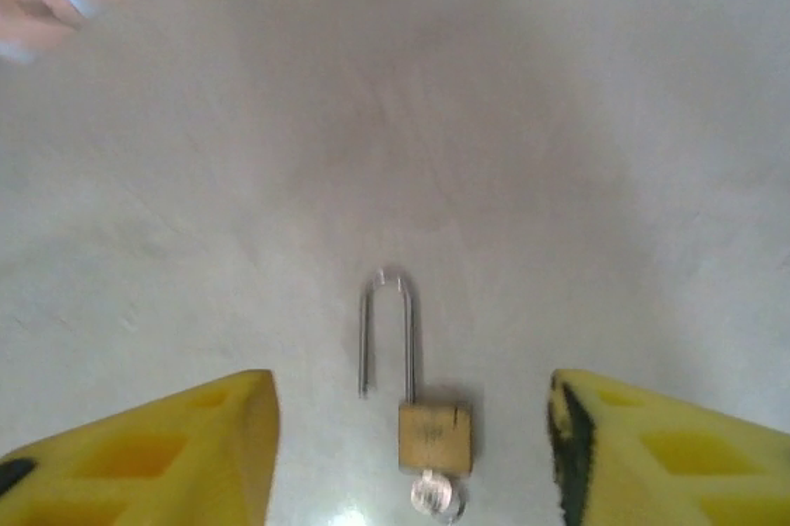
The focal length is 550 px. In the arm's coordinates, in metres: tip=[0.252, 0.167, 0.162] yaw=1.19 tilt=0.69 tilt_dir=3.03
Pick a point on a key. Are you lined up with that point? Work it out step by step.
Key: pixel (435, 495)
Spot straight below the gripper: (485, 341)
Error right in the picture ≈ -0.022 m
Error up in the picture ≈ -0.063 m
Picture right, in the arm's axes = (cos(yaw), sin(yaw)) = (cos(1.19), sin(1.19)) = (0.372, 0.928)
Picture up, in the arm's axes = (-sin(yaw), cos(yaw)) = (-0.928, 0.372)
Move = error right * picture right + error up * picture up = -0.022 * (0.372, 0.928) + (-0.063) * (-0.928, 0.372) = (0.050, -0.044) m
Target = tip + move = (0.252, 0.167) + (0.050, -0.044) = (0.302, 0.123) m
Length of the move = sqrt(0.050^2 + (-0.044)^2) = 0.067 m
Lined up (within 0.02 m)? 0.067 >= 0.02, so no
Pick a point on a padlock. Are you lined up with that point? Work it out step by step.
Padlock: pixel (434, 434)
Spot straight below the gripper: (485, 341)
Error right in the picture ≈ -0.020 m
Error up in the picture ≈ -0.036 m
Picture right, in the arm's axes = (cos(yaw), sin(yaw)) = (cos(1.19), sin(1.19)) = (0.372, 0.928)
Picture up, in the arm's axes = (-sin(yaw), cos(yaw)) = (-0.928, 0.372)
Move = error right * picture right + error up * picture up = -0.020 * (0.372, 0.928) + (-0.036) * (-0.928, 0.372) = (0.026, -0.032) m
Target = tip + move = (0.252, 0.167) + (0.026, -0.032) = (0.278, 0.135) m
Length of the move = sqrt(0.026^2 + (-0.032)^2) = 0.041 m
Lined up (within 0.02 m)? 0.041 >= 0.02, so no
